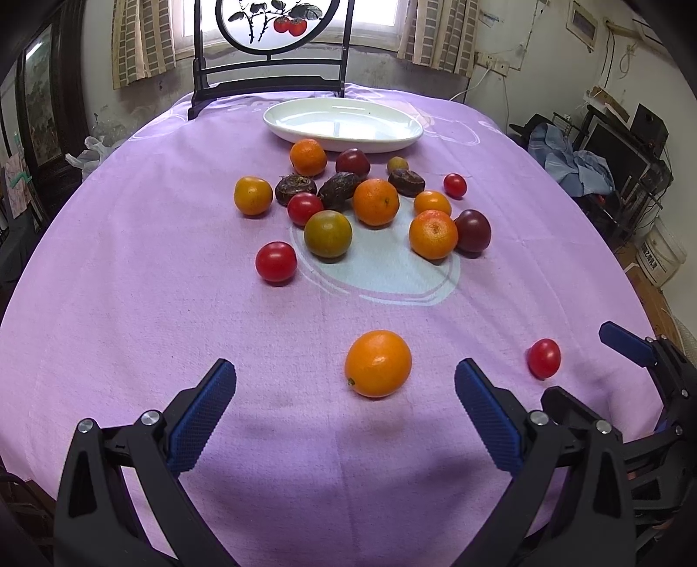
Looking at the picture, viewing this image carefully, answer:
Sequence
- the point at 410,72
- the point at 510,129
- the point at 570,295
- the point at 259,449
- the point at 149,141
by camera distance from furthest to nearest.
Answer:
the point at 510,129 → the point at 410,72 → the point at 149,141 → the point at 570,295 → the point at 259,449

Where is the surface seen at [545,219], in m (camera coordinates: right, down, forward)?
(0.294, -0.100, 0.303)

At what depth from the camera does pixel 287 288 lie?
7.62 inches

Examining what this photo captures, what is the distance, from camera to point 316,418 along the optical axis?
0.140m

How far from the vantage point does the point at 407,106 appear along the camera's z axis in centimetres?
50.5

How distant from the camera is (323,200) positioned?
0.235m

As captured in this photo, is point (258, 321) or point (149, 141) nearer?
point (258, 321)

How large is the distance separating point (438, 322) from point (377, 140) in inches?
9.19

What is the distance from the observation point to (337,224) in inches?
7.71

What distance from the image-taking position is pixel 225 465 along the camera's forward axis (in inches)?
4.50

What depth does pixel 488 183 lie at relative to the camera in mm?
338

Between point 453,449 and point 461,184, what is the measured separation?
281mm

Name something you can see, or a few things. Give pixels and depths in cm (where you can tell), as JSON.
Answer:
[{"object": "white plate", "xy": [279, 122]}, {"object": "purple cloth", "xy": [130, 284], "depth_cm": 17.7}, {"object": "orange", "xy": [377, 363], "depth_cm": 13.3}]

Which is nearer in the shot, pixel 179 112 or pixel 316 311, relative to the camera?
pixel 316 311

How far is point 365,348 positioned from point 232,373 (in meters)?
0.068

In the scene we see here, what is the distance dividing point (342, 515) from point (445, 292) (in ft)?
0.571

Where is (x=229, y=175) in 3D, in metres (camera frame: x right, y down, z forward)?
(-0.138, -0.134, 0.281)

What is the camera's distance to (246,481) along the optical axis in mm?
110
